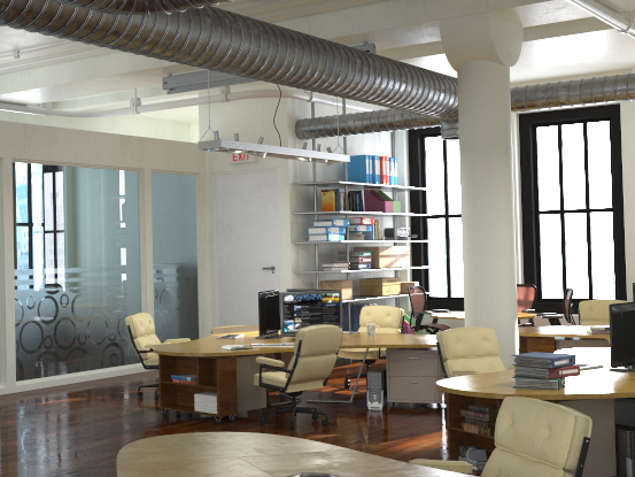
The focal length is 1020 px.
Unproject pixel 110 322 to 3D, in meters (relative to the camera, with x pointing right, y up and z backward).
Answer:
(-2.93, -1.21, -14.45)

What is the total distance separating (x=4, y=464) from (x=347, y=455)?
4.13m

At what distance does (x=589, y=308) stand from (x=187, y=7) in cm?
962

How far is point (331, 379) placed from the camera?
14.2 metres

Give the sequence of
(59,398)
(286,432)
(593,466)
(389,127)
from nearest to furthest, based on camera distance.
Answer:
(593,466) < (286,432) < (59,398) < (389,127)

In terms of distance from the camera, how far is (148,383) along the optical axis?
1368cm

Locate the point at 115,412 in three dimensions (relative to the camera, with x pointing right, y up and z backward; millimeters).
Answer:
(-2215, -1938, -11189)

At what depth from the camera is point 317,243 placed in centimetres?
1573

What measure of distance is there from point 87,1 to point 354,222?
10.5 m

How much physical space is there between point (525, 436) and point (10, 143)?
9.06 m

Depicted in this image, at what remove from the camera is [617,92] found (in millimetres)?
13169

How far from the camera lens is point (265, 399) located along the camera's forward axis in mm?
11243

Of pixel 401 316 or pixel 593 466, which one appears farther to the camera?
pixel 401 316

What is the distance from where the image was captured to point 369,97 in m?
11.0

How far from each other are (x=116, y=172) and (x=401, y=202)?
240 inches

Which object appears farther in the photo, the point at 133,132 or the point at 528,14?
the point at 133,132

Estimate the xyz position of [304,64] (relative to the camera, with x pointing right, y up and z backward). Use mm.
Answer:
(-124, 1600, -9601)

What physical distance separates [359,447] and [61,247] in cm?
586

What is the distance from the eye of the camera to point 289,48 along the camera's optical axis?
9.32 metres

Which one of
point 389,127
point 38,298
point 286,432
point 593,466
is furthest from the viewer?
point 389,127

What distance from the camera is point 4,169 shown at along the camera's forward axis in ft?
41.1

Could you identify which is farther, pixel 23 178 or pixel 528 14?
pixel 23 178

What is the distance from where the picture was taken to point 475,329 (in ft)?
33.1
